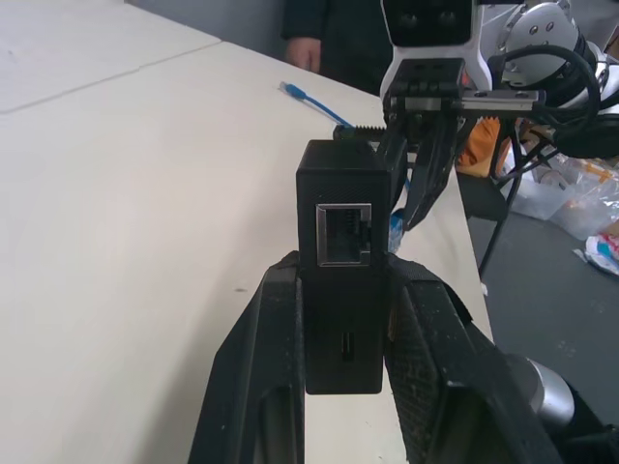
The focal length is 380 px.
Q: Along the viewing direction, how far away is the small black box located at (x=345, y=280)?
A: Its depth is about 8.8 centimeters.
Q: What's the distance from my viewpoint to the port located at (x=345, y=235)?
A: It's 8.7 centimeters away.
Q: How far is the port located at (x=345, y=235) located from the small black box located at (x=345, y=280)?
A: 1.1 centimeters
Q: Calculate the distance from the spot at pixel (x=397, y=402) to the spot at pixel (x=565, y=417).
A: About 36.1 centimeters.
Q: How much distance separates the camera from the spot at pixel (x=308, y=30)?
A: That's 83.1 centimeters.
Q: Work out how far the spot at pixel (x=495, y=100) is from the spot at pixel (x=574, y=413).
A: ~33.0 centimeters
